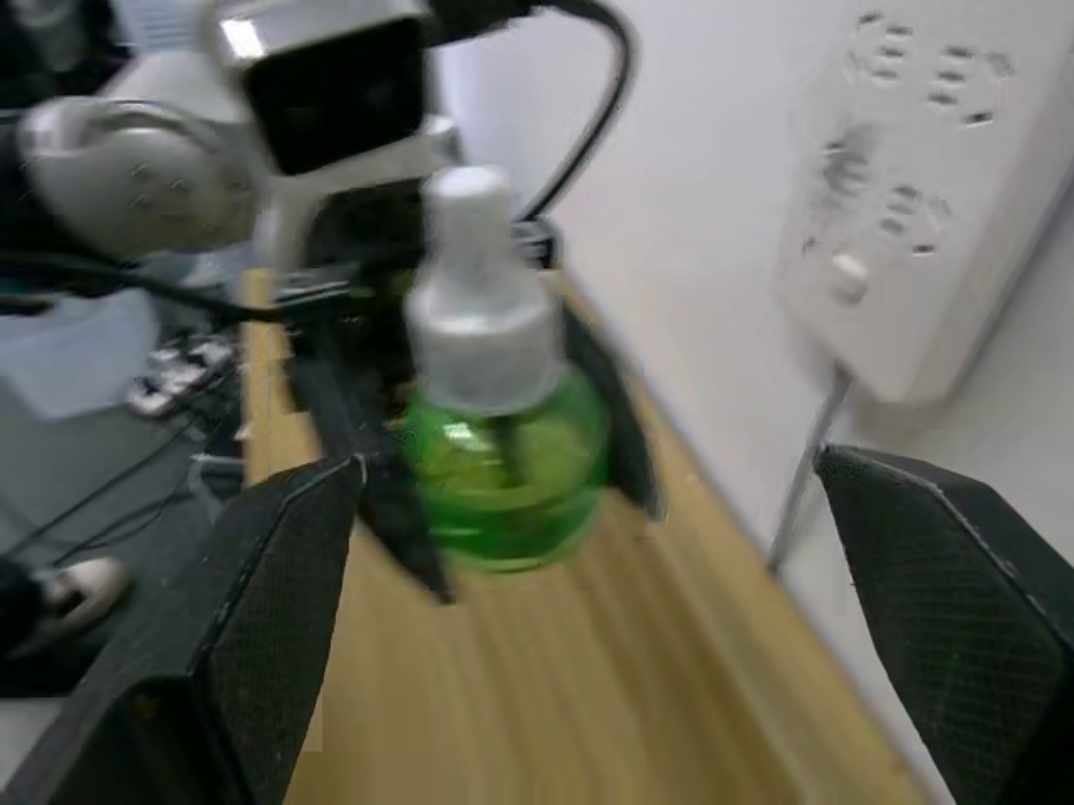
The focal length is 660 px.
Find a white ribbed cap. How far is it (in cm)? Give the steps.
Position in the image: (482, 317)
Edge pixels: (466, 168), (494, 414)
Size in pixels = sqrt((494 - 466)**2 + (414 - 168)**2) = 248 px
True size ~ 4.5 cm
Distance = focal length * true size / size in pixels = 660 * 4.5 / 248 = 12.0 cm
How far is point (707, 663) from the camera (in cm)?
35.9
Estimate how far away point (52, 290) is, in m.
0.240
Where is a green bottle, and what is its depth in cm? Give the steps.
Position in the image: (505, 420)
Edge pixels: (506, 185), (506, 571)
Size in pixels = 571 - 185 = 386 px
True size ~ 7.6 cm
Distance = focal length * true size / size in pixels = 660 * 7.6 / 386 = 13.0 cm
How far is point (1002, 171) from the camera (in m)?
0.175
